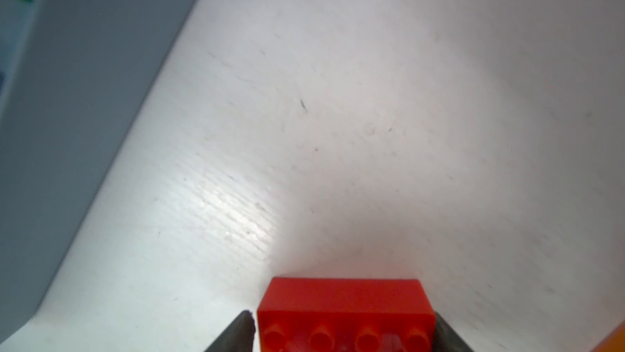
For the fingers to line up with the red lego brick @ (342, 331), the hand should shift 0.3 centimeters right.
